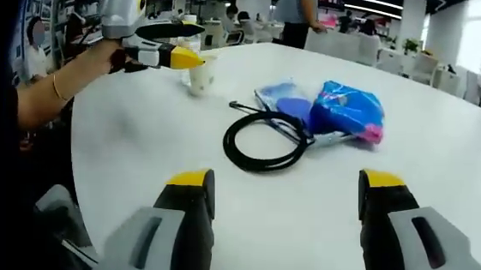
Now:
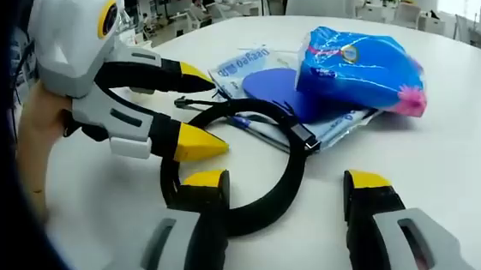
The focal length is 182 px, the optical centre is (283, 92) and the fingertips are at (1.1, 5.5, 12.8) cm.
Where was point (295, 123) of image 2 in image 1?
[305, 129]
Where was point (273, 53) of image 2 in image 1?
[298, 87]
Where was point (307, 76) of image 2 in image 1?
[316, 107]
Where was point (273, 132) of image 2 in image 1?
[292, 132]
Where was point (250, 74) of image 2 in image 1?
[282, 98]
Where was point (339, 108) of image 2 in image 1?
[330, 128]
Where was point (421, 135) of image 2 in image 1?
[377, 155]
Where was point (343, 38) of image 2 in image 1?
[343, 89]
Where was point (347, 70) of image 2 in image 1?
[338, 109]
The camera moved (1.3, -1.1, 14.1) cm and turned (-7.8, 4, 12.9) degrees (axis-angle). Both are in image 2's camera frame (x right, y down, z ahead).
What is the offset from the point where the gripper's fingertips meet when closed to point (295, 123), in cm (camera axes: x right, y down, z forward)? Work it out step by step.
Same point in image 1: (305, 129)
Lens distortion: small
Corrected for the turn = (305, 129) rotated by (7.8, -4, -12.9) degrees = (297, 100)
Disparity in y = 100 - 123 = -23 px
Pixels from centre = 100 - 92 = 8 px
Depth = (focal length * move down - pixels from centre * move ahead) / disparity = (182 * (-1.1) - 8 * 14.1) / (-23) = (-200.2 - 112.8) / (-23) = -313 / (-23) = 13.6 cm
Right of the camera = (x - centre x) * depth / focal length = (295 - 283) * 13.6 / 182 = 0.9 cm
Down from the camera = (y - centre y) * depth / focal length = (123 - 92) * 13.6 / 182 = 2.3 cm
Offset = (right, down, depth) - fingertips = (0.9, 2.3, 13.6) - (1.1, 5.5, 12.8) = (-0.2, -3.2, 0.8) cm
Between the fingers? no
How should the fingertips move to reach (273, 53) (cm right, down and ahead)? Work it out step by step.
Same point in image 1: (298, 87)
Lens distortion: small
Corrected for the turn = (298, 87) rotated by (7.8, -4, -12.9) degrees = (281, 60)
Disparity in x = 281 - 273 = 8 px, too small to triangulate
Depth by eye ~ 29.5 cm
Right of the camera = (x - centre x) * depth / focal length = (273 - 283) * 29.5 / 182 = -1.6 cm
Down from the camera = (y - centre y) * depth / focal length = (53 - 92) * 29.5 / 182 = -6.3 cm
Offset = (right, down, depth) - fingertips = (-1.6, -6.3, 29.5) - (1.1, 5.5, 12.8) = (-2.7, -11.8, 16.7) cm
Between the fingers? no
